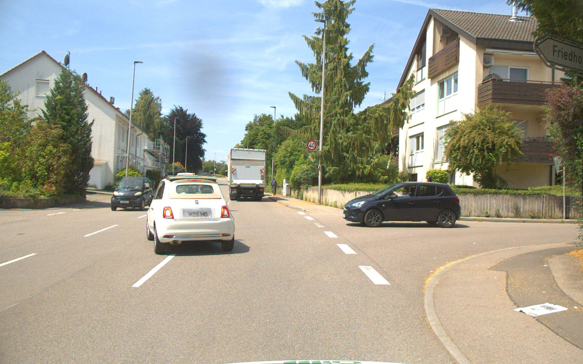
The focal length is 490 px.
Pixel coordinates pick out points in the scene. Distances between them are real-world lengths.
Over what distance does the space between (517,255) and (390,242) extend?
10.8ft

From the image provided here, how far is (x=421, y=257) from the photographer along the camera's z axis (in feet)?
33.0

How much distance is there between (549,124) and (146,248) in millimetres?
8956

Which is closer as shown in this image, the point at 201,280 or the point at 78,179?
the point at 201,280

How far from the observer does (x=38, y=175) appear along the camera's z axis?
23.1 metres

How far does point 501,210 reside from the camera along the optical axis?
1948 cm

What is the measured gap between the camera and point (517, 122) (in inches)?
856

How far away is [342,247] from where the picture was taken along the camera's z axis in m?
11.2

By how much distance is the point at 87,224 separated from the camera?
52.5 ft

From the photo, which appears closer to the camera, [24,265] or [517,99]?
[24,265]

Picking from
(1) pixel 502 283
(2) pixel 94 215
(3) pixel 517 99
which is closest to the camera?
(1) pixel 502 283

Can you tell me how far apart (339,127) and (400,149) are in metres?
7.57

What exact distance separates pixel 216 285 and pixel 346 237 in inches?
264

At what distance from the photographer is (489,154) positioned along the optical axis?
830 inches

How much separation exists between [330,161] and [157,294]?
22.4 metres

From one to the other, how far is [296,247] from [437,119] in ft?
71.5

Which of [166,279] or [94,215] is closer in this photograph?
[166,279]

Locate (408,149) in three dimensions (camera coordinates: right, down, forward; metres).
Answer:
(8.10, -2.05, 35.38)

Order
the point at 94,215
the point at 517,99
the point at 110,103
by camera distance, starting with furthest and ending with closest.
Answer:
the point at 110,103 > the point at 517,99 > the point at 94,215

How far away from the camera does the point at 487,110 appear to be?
26111 mm

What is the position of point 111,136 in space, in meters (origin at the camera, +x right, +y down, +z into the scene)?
(-15.98, -3.56, 42.40)

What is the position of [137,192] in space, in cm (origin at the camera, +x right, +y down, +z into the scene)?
(-760, 62, 2349)

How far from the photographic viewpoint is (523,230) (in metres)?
15.8
